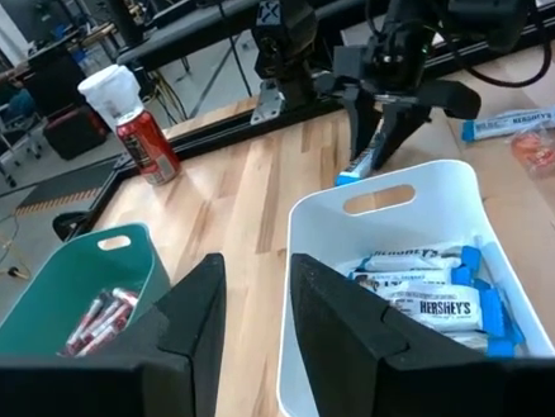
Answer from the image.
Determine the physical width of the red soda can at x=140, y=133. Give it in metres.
0.062 m or so.
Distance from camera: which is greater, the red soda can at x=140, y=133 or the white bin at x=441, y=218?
The red soda can is the more distant one.
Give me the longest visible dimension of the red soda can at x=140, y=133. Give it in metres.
About 0.122 m, I think.
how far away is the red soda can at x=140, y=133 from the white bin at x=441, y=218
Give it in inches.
Straight line: 17.9 in.
